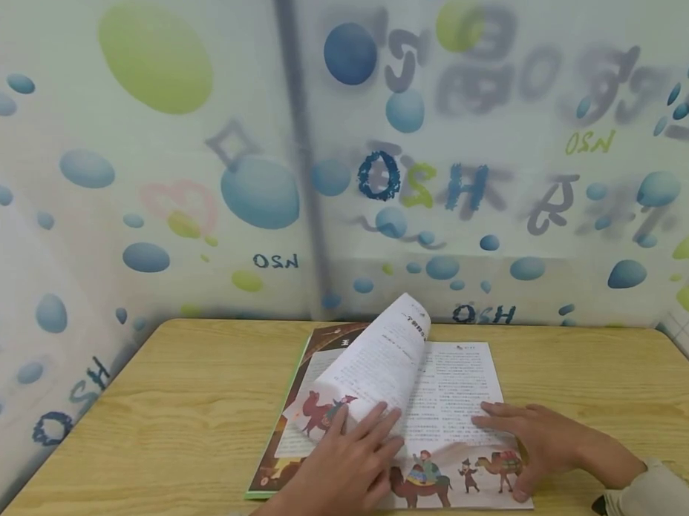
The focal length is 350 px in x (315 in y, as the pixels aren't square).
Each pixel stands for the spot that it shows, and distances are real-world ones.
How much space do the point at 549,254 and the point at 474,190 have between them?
0.629ft

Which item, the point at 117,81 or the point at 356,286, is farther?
the point at 356,286

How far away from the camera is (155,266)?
0.683 meters

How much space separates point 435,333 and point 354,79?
0.490 m

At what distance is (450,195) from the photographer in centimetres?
51.3

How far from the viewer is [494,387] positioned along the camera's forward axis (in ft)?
1.775

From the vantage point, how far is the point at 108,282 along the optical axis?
655 mm

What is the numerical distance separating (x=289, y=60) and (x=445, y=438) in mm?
588

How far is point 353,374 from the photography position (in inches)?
20.39

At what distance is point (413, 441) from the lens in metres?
0.482

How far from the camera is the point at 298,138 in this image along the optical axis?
0.505 m

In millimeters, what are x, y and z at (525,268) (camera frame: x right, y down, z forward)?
(310, 19, 567)

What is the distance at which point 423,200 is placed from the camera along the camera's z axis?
533mm

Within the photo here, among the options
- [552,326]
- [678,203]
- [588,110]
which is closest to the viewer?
[588,110]

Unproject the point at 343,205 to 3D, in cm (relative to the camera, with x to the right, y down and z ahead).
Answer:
(0.0, -9.2, 56.8)

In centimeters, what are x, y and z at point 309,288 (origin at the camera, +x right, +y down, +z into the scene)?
(-6.3, 6.5, 68.3)

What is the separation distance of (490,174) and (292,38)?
1.019 feet

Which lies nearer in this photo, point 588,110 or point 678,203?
point 588,110

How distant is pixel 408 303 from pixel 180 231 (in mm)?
402

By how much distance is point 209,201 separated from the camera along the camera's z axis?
23.23 inches

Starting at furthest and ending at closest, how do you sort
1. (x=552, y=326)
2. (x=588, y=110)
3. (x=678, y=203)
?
(x=552, y=326)
(x=678, y=203)
(x=588, y=110)

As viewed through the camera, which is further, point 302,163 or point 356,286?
point 356,286

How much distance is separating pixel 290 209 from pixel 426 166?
0.734 feet
